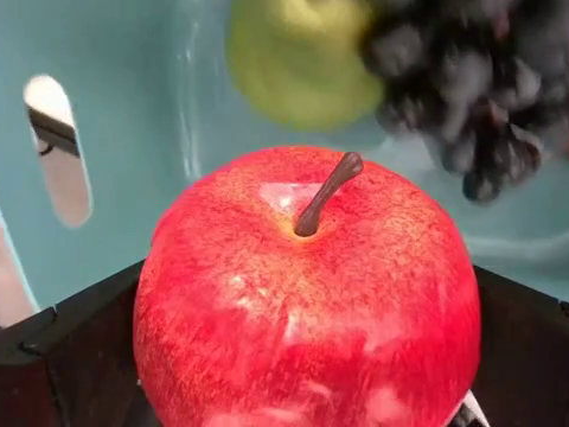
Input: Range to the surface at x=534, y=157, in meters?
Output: The surface at x=534, y=157 sits about 0.156 meters away.
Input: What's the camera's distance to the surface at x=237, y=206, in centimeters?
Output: Somewhere near 8.2 centimeters.
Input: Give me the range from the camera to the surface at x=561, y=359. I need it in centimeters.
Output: Looks like 6.6 centimeters.
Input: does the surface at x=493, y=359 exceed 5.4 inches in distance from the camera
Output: no
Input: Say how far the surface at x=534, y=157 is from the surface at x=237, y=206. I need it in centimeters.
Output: Roughly 13.2 centimeters in a straight line.
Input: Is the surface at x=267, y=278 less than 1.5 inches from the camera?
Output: no
